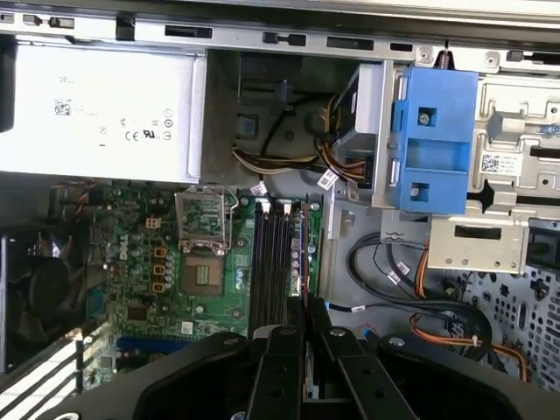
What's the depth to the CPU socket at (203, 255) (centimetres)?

35.8 cm

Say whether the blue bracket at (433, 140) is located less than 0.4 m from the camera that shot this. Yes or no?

yes

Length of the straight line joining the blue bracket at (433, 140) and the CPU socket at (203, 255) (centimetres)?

24.7 cm

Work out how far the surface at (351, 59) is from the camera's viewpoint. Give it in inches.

7.9 in

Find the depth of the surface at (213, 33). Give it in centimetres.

19.6 cm

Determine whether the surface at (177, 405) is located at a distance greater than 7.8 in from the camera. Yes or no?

no

